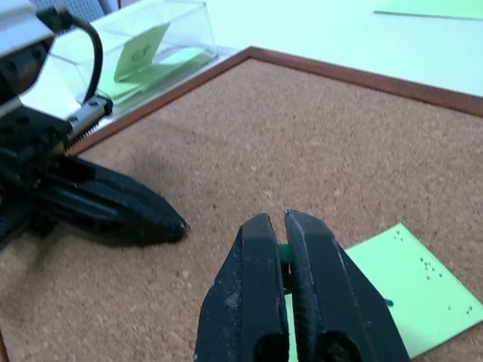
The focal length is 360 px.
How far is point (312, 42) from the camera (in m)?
0.364
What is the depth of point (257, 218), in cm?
9.3
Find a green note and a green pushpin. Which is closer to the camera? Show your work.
Green note: pixel (402, 286), depth ≈ 13.9 cm
Green pushpin: pixel (283, 255), depth ≈ 8.2 cm
Compare the depths: 8.2 < 13.9
Closer to the camera: green pushpin
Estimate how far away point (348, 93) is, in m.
0.256
